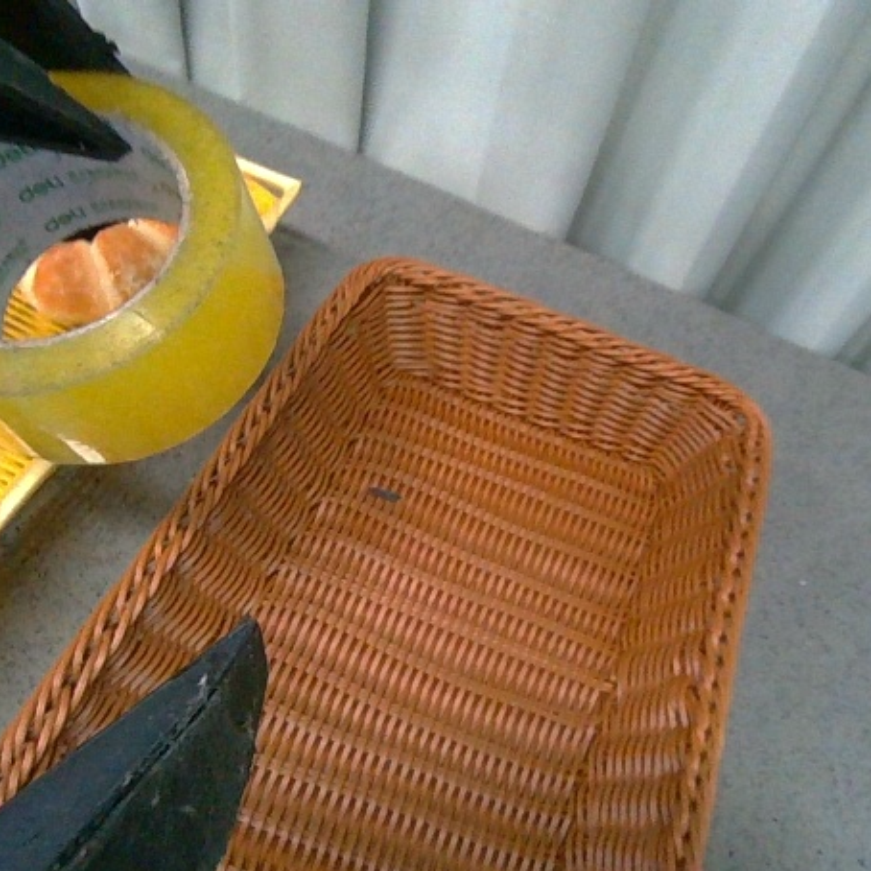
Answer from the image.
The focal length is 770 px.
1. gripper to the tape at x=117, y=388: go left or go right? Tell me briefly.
Going by the photo, left.
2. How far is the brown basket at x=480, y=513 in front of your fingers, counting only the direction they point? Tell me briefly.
The brown basket at x=480, y=513 is 26.3 centimeters ahead.
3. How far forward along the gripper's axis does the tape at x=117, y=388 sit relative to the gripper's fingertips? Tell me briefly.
That'd be 11.3 centimeters.
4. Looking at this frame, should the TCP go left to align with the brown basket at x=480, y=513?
Yes
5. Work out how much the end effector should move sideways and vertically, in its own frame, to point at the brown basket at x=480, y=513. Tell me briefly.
You'd move 2.2 centimeters left and 15.3 centimeters down.
